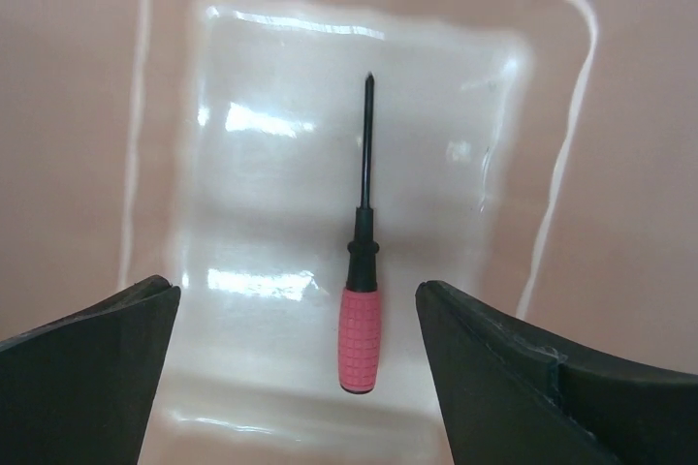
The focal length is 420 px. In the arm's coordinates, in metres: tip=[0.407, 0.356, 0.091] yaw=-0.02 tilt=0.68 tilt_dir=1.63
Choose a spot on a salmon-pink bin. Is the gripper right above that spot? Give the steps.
Salmon-pink bin: pixel (12, 146)
Going straight down, the gripper lands at: (304, 239)
Gap right in the image ≈ -0.157 m
Gap up in the image ≈ 0.048 m
Image right, in the arm's axes = (cos(yaw), sin(yaw)) = (cos(-0.02), sin(-0.02)) = (1.000, -0.020)
Image up, in the arm's axes = (-sin(yaw), cos(yaw)) = (0.020, 1.000)
Move = gap right × image right + gap up × image up = -0.157 × (1.000, -0.020) + 0.048 × (0.020, 1.000) = (-0.156, 0.051) m
Target = tip + move = (0.407, 0.356) + (-0.156, 0.051) = (0.251, 0.407) m
Length of the move = √((-0.156)² + 0.051²) = 0.164 m
Lined up (within 0.02 m)? 0.164 ≥ 0.02, so no
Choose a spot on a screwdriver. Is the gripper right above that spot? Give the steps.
Screwdriver: pixel (360, 330)
Going straight down, the gripper lands at: (304, 239)
Gap right in the image ≈ 0.030 m
Gap up in the image ≈ -0.044 m
Image right, in the arm's axes = (cos(yaw), sin(yaw)) = (cos(-0.02), sin(-0.02)) = (1.000, -0.020)
Image up, in the arm's axes = (-sin(yaw), cos(yaw)) = (0.020, 1.000)
Move = gap right × image right + gap up × image up = 0.030 × (1.000, -0.020) + (-0.044) × (0.020, 1.000) = (0.029, -0.045) m
Target = tip + move = (0.407, 0.356) + (0.029, -0.045) = (0.436, 0.311) m
Length of the move = √(0.029² + (-0.045)²) = 0.054 m
Lined up (within 0.02 m)? 0.054 ≥ 0.02, so no
